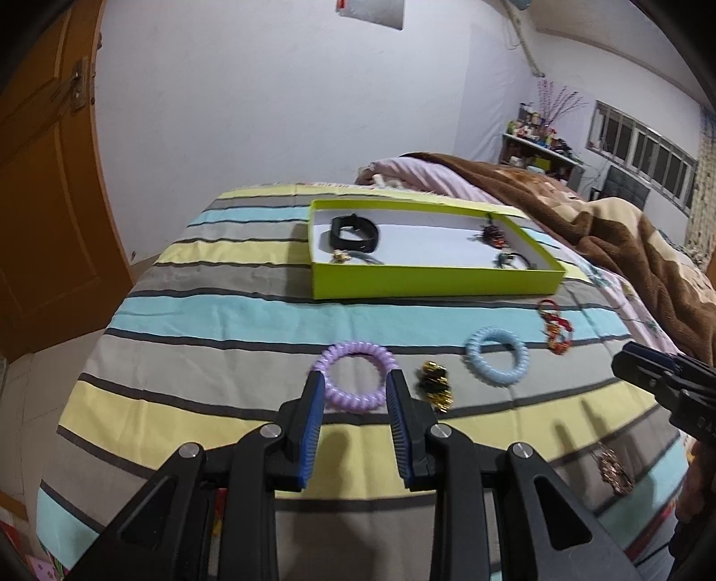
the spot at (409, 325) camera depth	20.8 centimeters
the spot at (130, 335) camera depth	17.0 centimeters
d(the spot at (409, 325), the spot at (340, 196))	28.3 centimeters
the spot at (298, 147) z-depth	111.9 centimeters
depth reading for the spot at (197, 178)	95.3 centimeters
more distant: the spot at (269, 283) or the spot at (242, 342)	the spot at (269, 283)
